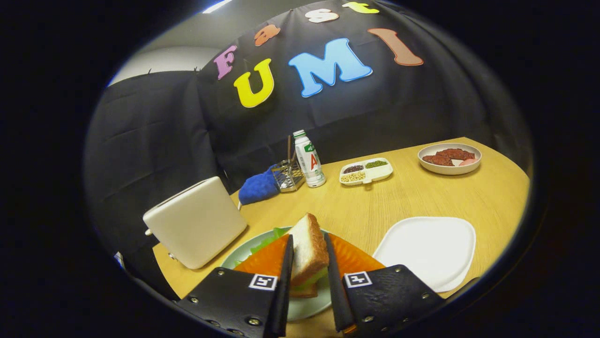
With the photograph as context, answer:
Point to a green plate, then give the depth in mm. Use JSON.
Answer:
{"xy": [243, 251], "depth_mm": 219}

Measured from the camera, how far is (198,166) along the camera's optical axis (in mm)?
939

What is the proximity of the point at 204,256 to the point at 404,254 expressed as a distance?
1.124 ft

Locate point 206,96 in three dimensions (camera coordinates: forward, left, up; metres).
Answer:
(0.899, 0.824, 0.738)

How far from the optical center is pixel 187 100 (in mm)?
852

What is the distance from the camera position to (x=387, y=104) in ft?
1.638

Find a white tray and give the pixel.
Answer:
[429, 246]

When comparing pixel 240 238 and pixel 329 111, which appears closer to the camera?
pixel 240 238

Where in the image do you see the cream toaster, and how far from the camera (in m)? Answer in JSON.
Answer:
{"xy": [197, 220], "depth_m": 0.226}

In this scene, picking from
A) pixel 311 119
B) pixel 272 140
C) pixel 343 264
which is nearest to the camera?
pixel 343 264

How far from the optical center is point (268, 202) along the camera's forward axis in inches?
19.04

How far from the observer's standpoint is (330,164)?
0.703 m

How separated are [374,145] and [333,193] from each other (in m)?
0.351

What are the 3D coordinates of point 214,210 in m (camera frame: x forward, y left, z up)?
(0.268, 0.189, -0.083)

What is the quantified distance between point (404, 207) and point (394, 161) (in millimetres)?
286

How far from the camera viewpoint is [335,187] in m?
0.449

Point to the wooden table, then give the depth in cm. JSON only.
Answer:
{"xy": [375, 202], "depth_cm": 30.5}

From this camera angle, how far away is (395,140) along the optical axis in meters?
0.552

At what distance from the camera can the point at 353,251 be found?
99 mm

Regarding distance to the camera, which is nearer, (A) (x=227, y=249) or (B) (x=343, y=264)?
(B) (x=343, y=264)

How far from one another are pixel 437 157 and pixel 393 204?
0.257 metres
